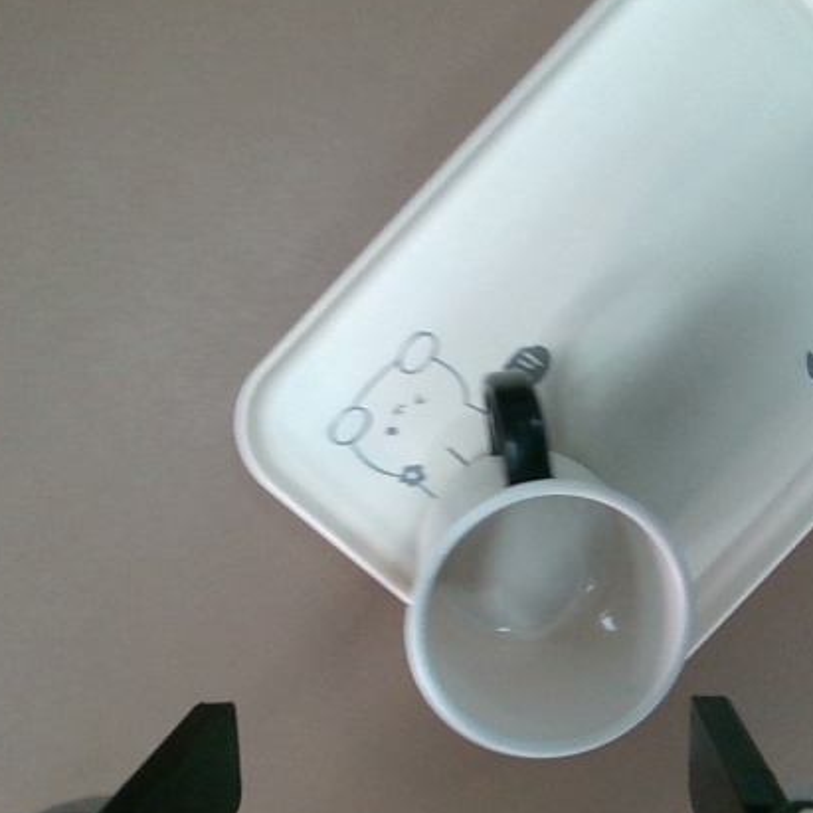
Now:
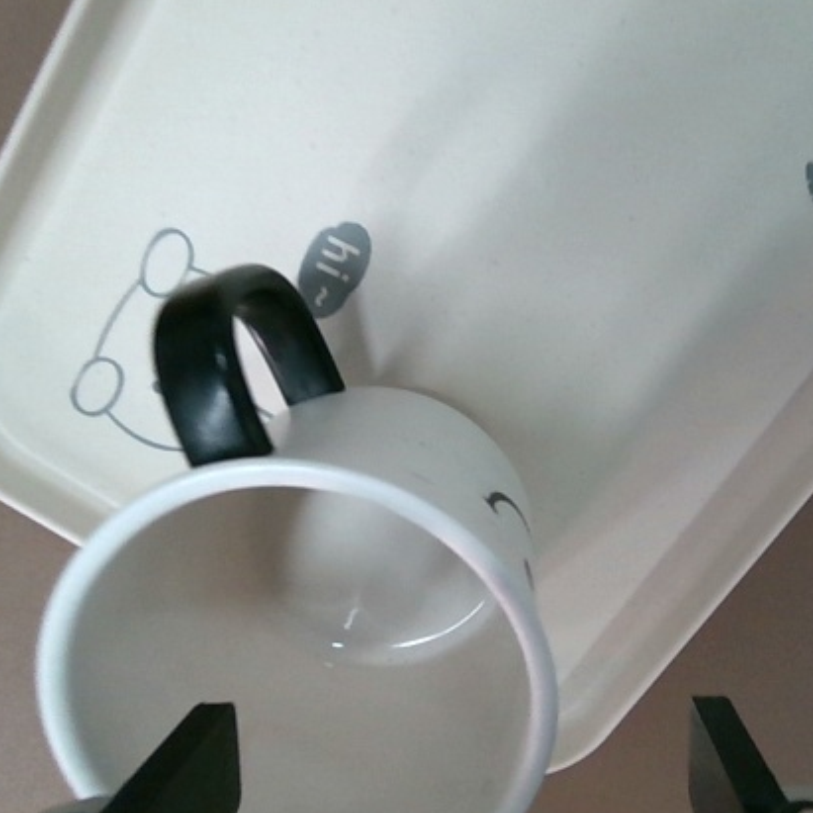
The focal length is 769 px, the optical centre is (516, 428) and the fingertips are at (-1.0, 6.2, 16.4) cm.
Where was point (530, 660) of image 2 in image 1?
[680, 601]
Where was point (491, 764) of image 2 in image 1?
[633, 677]
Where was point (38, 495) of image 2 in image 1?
[298, 495]
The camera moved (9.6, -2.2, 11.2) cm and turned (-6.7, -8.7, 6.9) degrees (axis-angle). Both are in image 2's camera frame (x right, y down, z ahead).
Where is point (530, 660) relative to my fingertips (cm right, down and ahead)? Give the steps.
In image 1: (680, 601)
Lens distortion: small
Without the rotation = (680, 601) rotated by (6.7, 8.7, -6.9) degrees = (818, 486)
Disparity in x = 818 - 530 = 288 px
Pixels from centre = 818 - 516 = 302 px
Depth = (focal length · move right - pixels from centre · move ahead) / disparity = (769 · 9.6 - 302 · 11.2) / 288 = (7382.4 - 3382.4) / 288 = 4000 / 288 = 13.9 cm
Right of the camera = (x - centre x) · depth / focal length = (530 - 516) · 13.9 / 769 = 0.3 cm
Down from the camera = (y - centre y) · depth / focal length = (660 - 428) · 13.9 / 769 = 4.2 cm
From the fingertips = (right, down, depth) - fingertips = (0.3, 4.2, 13.9) - (-1.0, 6.2, 16.4) = (1.3, -2.0, -2.5) cm
Between the fingers? no
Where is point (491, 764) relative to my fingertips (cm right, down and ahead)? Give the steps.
In image 1: (633, 677)
Lens distortion: small
Without the rotation = (633, 677) rotated by (6.7, 8.7, -6.9) degrees = (775, 565)
Disparity in x = 775 - 491 = 284 px
Pixels from centre = 775 - 516 = 259 px
Depth = (focal length · move right - pixels from centre · move ahead) / disparity = (769 · 9.6 - 259 · 11.2) / 284 = (7382.4 - 2900.8) / 284 = 4481.6 / 284 = 15.8 cm
Right of the camera = (x - centre x) · depth / focal length = (491 - 516) · 15.8 / 769 = -0.5 cm
Down from the camera = (y - centre y) · depth / focal length = (764 - 428) · 15.8 / 769 = 6.9 cm
From the fingertips = (right, down, depth) - fingertips = (-0.5, 6.9, 15.8) - (-1.0, 6.2, 16.4) = (0.5, 0.7, -0.6) cm
Between the fingers? yes
